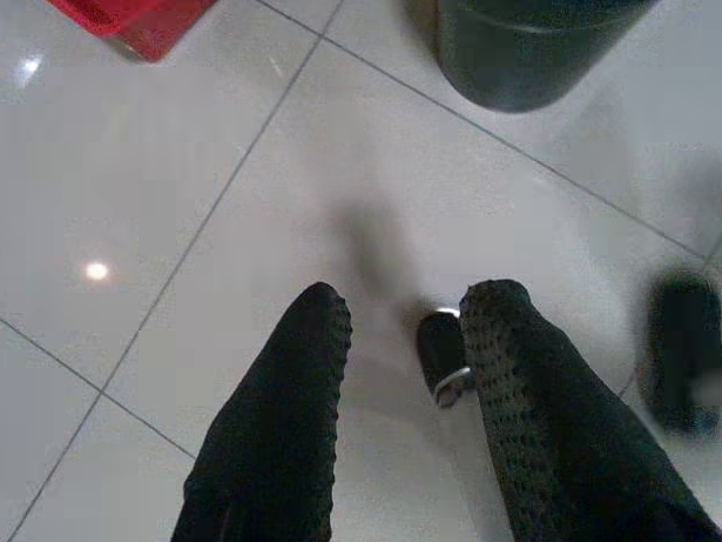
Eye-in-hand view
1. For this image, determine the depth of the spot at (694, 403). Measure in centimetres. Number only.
53.9
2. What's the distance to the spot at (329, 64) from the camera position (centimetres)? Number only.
62.7
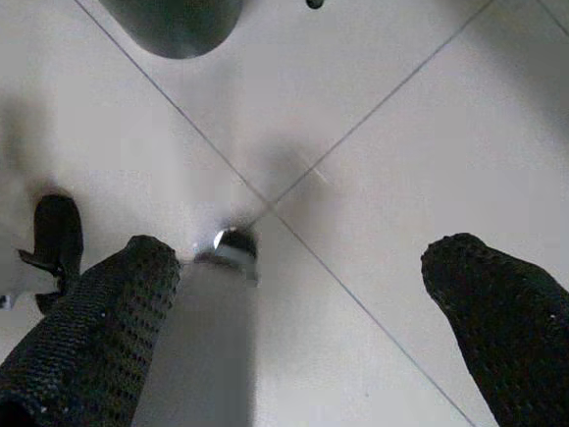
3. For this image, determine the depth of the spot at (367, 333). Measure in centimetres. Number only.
59.7
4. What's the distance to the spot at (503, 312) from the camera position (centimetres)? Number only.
7.3
